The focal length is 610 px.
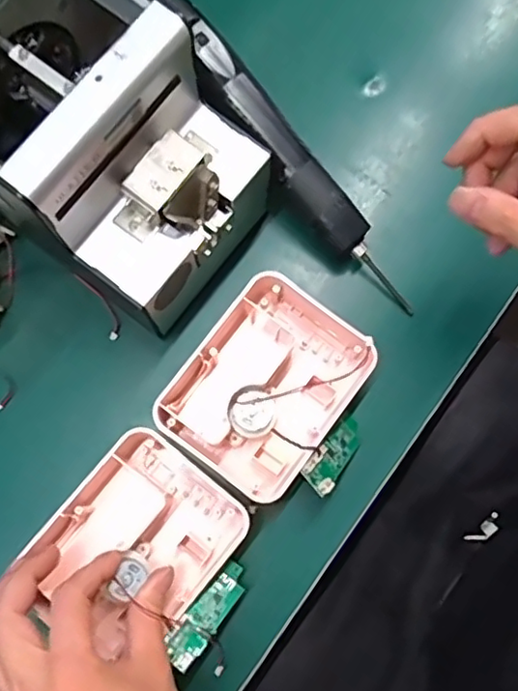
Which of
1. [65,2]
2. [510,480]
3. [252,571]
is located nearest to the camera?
[65,2]

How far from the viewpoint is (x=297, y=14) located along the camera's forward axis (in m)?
0.769

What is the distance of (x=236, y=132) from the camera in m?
0.379

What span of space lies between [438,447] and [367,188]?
229 millimetres

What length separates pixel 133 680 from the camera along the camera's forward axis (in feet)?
1.003

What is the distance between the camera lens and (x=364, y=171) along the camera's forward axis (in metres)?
0.465

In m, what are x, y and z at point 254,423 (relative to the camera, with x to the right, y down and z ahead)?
(-0.002, 0.052, 0.385)

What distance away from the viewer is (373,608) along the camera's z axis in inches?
20.09

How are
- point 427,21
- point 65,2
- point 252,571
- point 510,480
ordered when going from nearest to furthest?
point 65,2, point 252,571, point 510,480, point 427,21

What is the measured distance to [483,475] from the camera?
516 mm

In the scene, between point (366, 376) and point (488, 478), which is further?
point (488, 478)

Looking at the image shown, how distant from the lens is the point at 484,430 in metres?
0.521

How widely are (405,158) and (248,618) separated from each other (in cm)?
35.3

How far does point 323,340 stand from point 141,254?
141 mm

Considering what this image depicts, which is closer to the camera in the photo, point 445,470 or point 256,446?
point 256,446

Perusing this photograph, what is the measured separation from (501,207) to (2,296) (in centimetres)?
32.7

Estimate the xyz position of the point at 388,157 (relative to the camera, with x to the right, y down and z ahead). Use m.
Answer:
(0.098, -0.139, 0.466)

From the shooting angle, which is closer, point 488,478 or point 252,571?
point 252,571

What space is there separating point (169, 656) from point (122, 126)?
299 millimetres

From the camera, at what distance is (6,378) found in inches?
16.90

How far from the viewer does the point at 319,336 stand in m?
0.429

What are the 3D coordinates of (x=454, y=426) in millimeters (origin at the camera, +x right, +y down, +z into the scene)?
(172, 74, 524)

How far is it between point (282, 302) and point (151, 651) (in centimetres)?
23.8
